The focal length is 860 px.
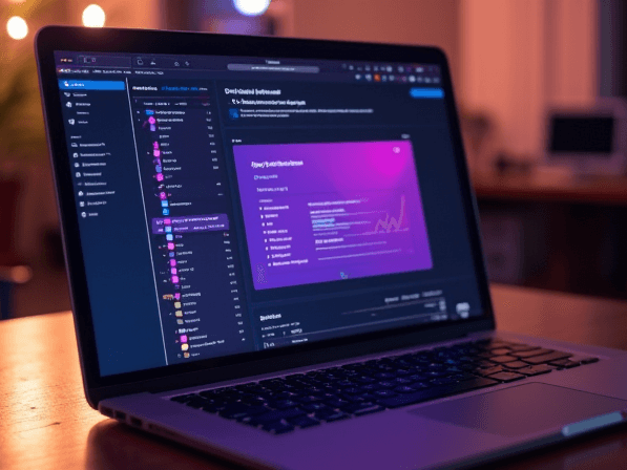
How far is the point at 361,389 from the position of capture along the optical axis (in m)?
0.65

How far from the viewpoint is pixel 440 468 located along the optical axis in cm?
51

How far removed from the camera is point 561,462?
551 mm

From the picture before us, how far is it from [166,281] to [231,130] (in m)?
0.15

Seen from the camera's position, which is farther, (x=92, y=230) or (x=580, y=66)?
(x=580, y=66)

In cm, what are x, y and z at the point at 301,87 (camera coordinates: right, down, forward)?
(-1, -14, 83)

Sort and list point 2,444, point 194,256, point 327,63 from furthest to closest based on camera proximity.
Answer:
1. point 327,63
2. point 194,256
3. point 2,444

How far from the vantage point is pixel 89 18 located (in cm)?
285

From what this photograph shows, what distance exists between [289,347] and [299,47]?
11.7 inches

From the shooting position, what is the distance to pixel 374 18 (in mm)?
5511

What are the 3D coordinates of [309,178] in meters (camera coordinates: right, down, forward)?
(0.00, -0.05, 0.79)

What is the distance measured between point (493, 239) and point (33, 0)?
2.53m

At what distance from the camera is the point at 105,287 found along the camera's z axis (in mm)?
672

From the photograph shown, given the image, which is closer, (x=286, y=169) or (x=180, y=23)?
(x=286, y=169)

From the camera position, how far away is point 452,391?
0.65 m

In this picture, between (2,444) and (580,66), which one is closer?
(2,444)

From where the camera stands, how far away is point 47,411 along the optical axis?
66 cm

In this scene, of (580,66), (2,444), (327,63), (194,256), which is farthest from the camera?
(580,66)

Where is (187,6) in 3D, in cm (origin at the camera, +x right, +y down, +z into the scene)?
(-77, -139, 521)

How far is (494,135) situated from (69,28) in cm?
467

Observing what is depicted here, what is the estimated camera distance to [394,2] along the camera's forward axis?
556 cm

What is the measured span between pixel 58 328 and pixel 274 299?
1.18ft

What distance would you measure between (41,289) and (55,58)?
13.5 ft
